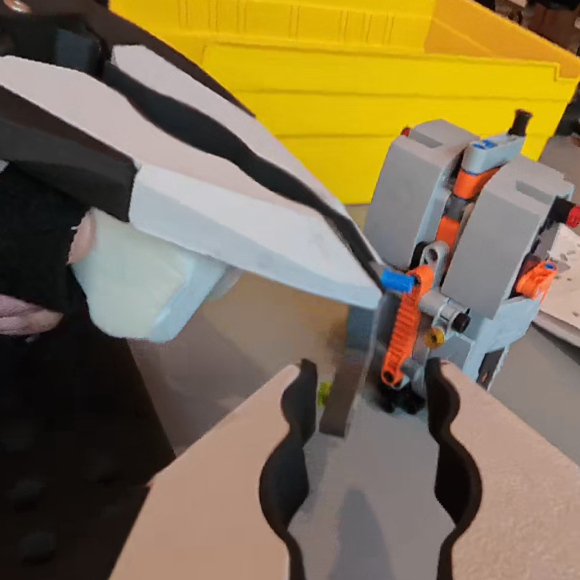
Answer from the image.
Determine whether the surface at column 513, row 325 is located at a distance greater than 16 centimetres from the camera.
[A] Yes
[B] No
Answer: [A]
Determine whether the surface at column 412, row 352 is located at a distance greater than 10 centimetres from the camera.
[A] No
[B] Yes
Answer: [B]
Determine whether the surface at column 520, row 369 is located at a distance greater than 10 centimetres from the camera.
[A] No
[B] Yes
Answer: [B]
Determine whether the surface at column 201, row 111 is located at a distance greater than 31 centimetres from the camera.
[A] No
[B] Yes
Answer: [A]
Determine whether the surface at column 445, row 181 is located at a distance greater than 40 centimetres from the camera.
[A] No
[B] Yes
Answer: [A]
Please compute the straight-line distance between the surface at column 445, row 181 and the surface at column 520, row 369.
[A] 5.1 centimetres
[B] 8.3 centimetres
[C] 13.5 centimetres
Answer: [C]
